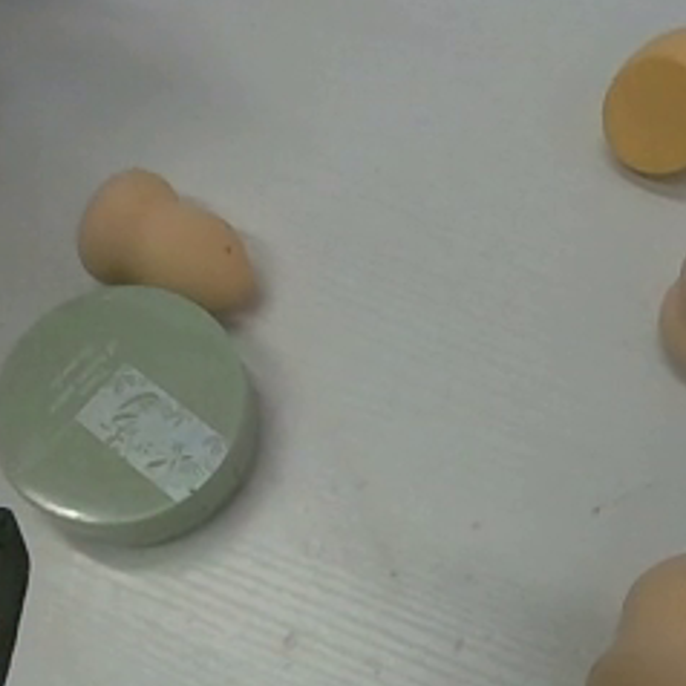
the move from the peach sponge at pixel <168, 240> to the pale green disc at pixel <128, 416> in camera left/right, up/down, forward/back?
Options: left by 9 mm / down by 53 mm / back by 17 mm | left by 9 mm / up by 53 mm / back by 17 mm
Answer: left by 9 mm / down by 53 mm / back by 17 mm
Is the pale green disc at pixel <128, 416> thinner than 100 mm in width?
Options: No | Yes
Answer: Yes
